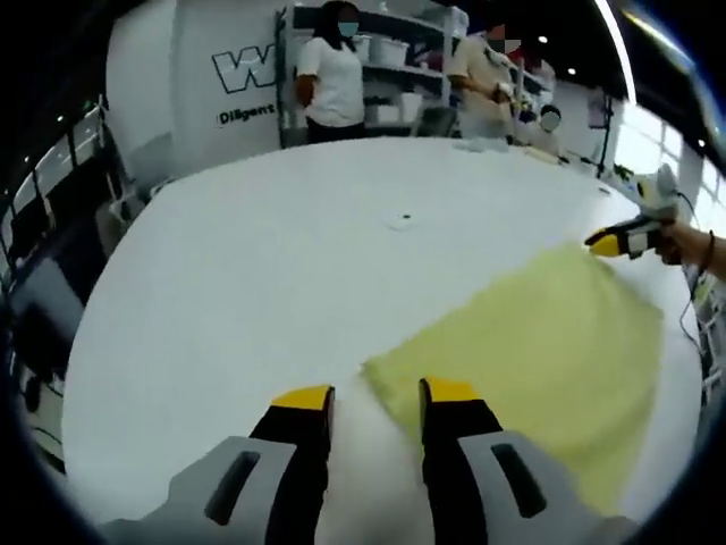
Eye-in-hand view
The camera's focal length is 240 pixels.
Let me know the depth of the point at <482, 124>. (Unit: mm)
1053

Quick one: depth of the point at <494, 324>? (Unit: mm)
169

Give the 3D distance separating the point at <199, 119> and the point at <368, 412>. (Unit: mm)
2461

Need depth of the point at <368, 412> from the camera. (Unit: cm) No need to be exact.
12

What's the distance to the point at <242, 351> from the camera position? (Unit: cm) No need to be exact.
15

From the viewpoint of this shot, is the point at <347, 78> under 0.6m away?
Nope

